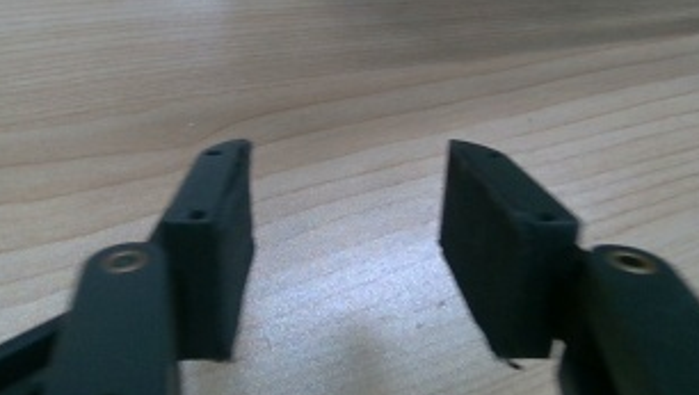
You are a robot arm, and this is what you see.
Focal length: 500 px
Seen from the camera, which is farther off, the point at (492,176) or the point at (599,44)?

point at (599,44)

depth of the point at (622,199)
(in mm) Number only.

175

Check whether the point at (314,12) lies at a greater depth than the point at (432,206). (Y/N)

Y

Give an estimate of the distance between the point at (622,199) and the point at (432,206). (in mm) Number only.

70

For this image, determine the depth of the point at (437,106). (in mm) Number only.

180

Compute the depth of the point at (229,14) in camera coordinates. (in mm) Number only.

183

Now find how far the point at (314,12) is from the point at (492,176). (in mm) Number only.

129

